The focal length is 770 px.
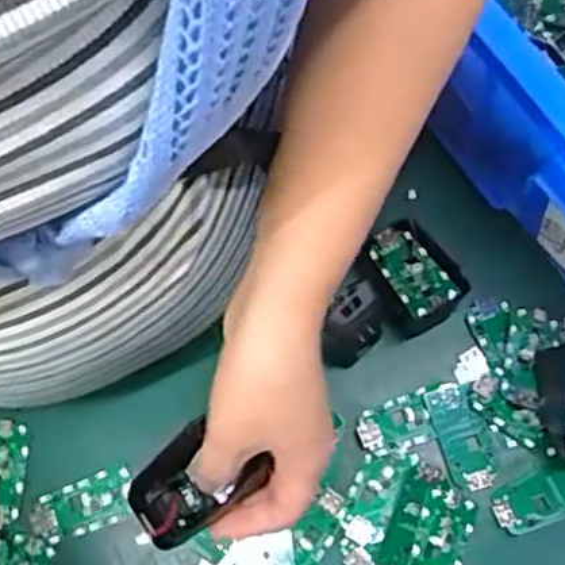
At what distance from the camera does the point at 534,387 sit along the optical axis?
46.6 cm

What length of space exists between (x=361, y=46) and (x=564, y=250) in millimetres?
230

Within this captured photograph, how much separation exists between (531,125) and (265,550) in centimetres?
28.1

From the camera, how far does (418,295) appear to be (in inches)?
18.37

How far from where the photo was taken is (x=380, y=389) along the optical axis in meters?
0.482

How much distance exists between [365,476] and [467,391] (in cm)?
8.1

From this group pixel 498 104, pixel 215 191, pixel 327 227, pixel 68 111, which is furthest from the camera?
pixel 498 104

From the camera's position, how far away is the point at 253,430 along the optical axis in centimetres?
33.8

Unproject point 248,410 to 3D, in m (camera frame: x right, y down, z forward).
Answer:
(-0.015, 0.056, 0.336)

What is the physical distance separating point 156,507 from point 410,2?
0.872ft

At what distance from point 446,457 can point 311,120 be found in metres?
0.244

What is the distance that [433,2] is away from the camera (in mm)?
320

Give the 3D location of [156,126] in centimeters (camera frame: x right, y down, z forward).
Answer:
(-3.6, -4.4, 21.9)

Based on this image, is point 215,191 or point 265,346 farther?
point 215,191

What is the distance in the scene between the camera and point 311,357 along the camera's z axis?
339 millimetres

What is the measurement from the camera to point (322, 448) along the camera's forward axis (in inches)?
13.88

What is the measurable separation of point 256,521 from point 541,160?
237 millimetres

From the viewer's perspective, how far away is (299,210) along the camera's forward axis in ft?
1.042

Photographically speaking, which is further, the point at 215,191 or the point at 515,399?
the point at 515,399

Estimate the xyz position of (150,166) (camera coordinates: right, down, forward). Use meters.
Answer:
(-0.039, -0.034, 0.228)

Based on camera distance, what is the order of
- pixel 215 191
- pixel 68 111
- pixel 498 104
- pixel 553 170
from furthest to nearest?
1. pixel 498 104
2. pixel 553 170
3. pixel 215 191
4. pixel 68 111

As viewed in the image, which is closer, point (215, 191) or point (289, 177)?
point (289, 177)

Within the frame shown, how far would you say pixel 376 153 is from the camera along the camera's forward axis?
319 millimetres
